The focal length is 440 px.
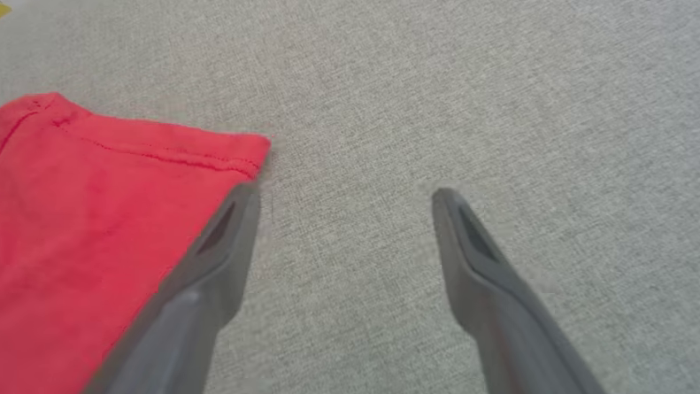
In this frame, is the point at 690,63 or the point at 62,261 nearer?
the point at 690,63

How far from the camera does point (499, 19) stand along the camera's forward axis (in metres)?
0.193

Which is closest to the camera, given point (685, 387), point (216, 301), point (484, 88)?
point (216, 301)

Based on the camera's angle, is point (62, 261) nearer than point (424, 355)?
No

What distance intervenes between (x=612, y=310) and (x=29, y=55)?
0.343 metres

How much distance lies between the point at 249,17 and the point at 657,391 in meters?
0.229

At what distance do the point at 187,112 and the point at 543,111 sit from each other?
0.158 meters

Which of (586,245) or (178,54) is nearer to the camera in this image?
(586,245)

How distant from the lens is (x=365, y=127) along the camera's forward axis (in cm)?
18.2

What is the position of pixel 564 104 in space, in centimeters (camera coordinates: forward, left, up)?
(16.9, -8.2, 3.6)

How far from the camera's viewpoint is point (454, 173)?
16.7 cm

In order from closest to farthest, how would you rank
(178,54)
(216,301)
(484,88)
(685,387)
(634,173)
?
(216,301)
(685,387)
(634,173)
(484,88)
(178,54)

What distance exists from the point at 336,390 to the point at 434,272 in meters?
0.050

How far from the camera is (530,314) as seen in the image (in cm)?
7.3

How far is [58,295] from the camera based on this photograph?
18.3cm

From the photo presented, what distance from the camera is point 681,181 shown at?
0.149 metres

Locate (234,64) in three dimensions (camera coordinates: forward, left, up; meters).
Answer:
(0.213, 0.058, 0.067)

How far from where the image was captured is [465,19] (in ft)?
0.647

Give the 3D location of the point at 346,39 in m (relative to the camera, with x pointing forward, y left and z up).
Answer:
(0.205, 0.001, 0.076)

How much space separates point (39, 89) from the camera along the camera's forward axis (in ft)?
0.803

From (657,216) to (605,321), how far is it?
39 mm

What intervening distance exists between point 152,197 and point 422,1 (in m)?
0.157

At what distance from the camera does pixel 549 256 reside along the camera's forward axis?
0.148 meters
